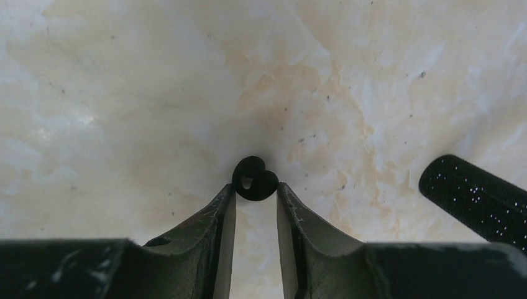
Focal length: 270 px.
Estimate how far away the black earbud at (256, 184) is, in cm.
15.6
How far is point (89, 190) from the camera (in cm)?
12.5
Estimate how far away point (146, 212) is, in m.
0.140
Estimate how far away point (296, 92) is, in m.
0.137
